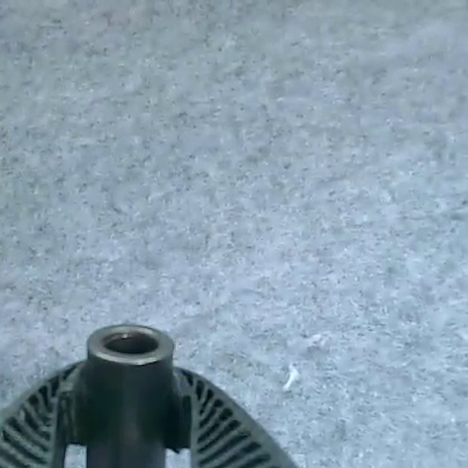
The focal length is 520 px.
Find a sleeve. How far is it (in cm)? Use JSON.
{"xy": [126, 436], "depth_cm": 11.0}
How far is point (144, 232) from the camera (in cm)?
26.3
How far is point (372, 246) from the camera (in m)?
0.243
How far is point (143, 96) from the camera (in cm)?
30.6
